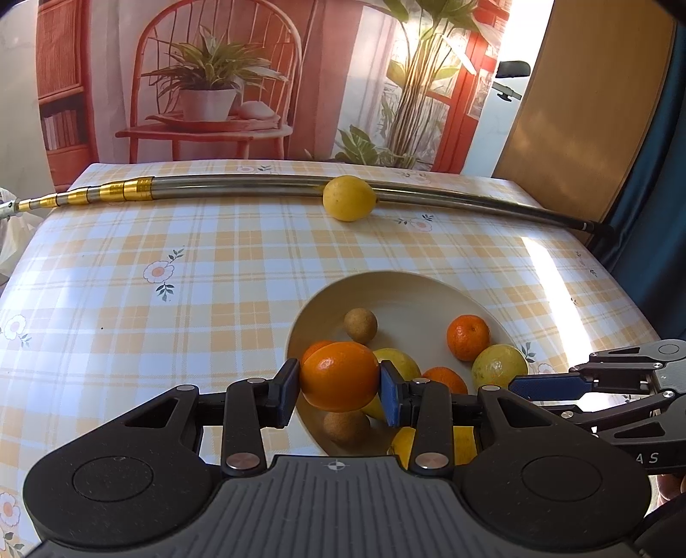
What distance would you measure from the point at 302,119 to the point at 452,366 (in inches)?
27.23

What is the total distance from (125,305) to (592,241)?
93.9 centimetres

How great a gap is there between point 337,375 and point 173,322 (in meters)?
0.169

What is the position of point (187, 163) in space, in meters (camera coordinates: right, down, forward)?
(-0.236, -0.198, 0.440)

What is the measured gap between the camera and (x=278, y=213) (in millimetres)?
367

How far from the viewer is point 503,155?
67.4cm

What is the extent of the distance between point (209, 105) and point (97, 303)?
0.611m

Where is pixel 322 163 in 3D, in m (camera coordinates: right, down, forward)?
(-0.024, -0.209, 0.507)

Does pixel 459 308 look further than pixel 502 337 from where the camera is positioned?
Yes

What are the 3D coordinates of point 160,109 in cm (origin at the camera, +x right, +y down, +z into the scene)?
(-42.9, -43.7, 60.6)

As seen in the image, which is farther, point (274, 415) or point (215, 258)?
point (215, 258)

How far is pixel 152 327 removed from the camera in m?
0.227

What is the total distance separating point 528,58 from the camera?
677 mm

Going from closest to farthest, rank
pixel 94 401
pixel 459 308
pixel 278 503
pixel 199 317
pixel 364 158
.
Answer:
pixel 278 503 → pixel 94 401 → pixel 199 317 → pixel 459 308 → pixel 364 158

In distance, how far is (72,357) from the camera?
18.7cm

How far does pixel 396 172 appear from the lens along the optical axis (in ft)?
1.758

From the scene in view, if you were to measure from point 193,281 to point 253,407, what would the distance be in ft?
0.707

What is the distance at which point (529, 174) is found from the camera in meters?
0.650

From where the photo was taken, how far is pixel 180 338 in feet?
0.742

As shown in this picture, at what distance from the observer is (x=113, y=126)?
0.591 m

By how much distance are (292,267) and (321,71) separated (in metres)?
0.580

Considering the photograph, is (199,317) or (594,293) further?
(594,293)

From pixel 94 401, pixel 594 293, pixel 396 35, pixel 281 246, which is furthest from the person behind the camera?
pixel 396 35
